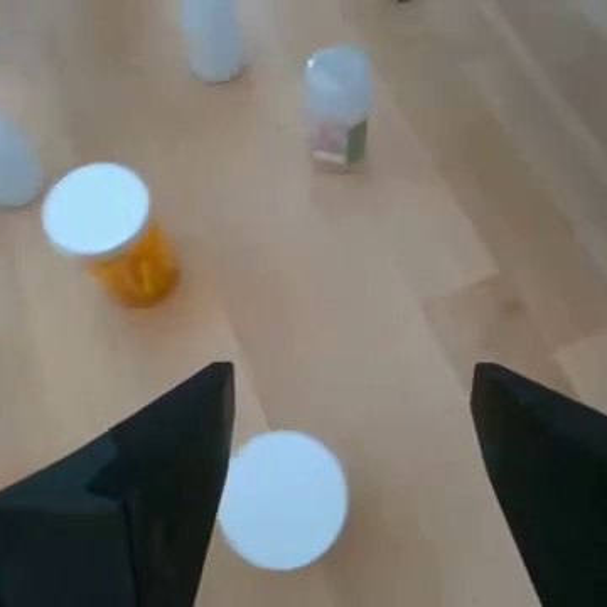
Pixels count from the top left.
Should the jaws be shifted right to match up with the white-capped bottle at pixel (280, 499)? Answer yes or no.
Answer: No
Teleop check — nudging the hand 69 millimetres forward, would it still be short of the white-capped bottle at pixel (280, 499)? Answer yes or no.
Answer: No
